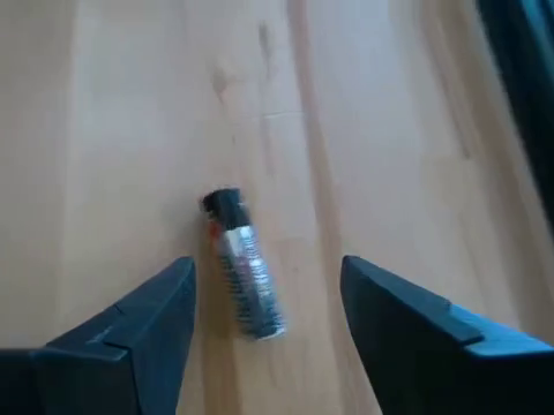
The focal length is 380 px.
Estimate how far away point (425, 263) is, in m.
0.134
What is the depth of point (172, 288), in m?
0.082
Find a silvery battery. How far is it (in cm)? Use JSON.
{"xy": [260, 318], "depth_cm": 11.1}
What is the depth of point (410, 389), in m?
0.072
